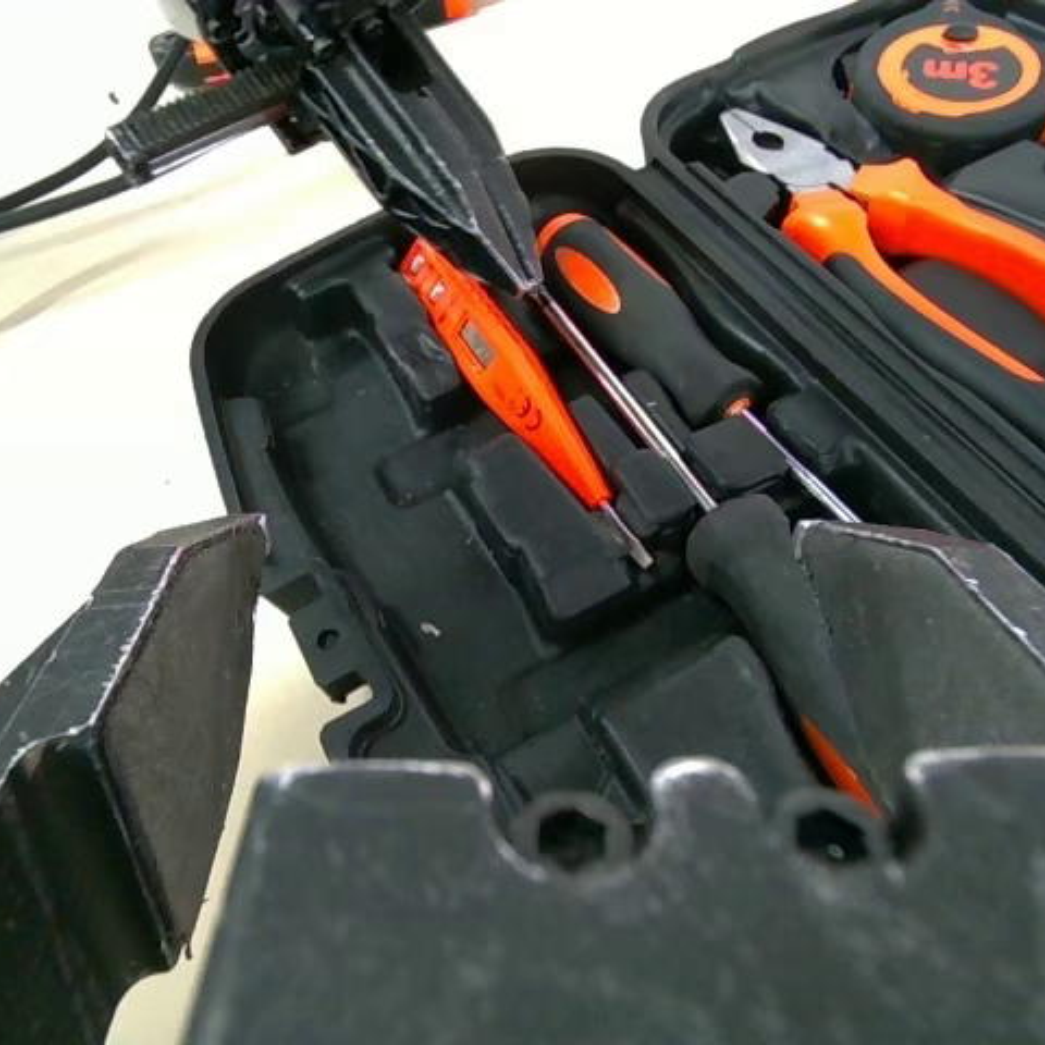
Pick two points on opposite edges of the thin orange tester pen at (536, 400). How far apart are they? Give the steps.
True size ≈ 1.6 cm
Opposite edges: (505, 426), (554, 386)
Size in pixels = √((554 - 505)² + (426 - 386)²) = 63 px
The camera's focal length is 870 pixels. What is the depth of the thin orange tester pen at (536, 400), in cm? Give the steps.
Depth = focal length × true size / size in pixels = 870 × 1.6 / 63 = 22.1 cm
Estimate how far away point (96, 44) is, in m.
0.387
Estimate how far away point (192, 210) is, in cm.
31.1
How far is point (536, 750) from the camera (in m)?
0.175
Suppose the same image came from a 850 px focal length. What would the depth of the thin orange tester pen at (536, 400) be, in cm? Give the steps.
Depth = focal length × true size / size in pixels = 850 × 1.6 / 63 = 21.6 cm
